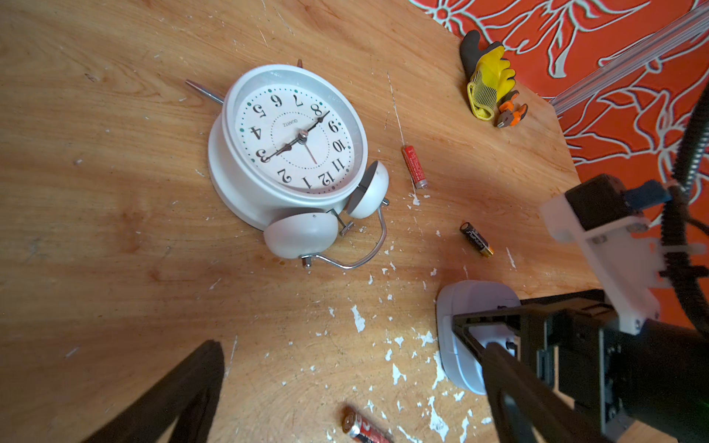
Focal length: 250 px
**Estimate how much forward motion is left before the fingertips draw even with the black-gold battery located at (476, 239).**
19.3 centimetres from the fingertips.

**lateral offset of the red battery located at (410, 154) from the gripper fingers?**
5.9 centimetres right to line up with the red battery located at (410, 154).

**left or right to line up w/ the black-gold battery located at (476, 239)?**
Right.

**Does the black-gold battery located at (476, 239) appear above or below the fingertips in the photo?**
In the photo, the black-gold battery located at (476, 239) is above the fingertips.

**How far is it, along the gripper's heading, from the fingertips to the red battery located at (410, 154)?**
The red battery located at (410, 154) is 22.4 centimetres ahead.

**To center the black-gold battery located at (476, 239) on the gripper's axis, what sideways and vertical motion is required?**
The sideways and vertical offset from the gripper's axis to the black-gold battery located at (476, 239) is 14.2 centimetres right and 7.2 centimetres down.

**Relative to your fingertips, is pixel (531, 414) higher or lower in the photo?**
Pixel (531, 414) is lower in the photo.

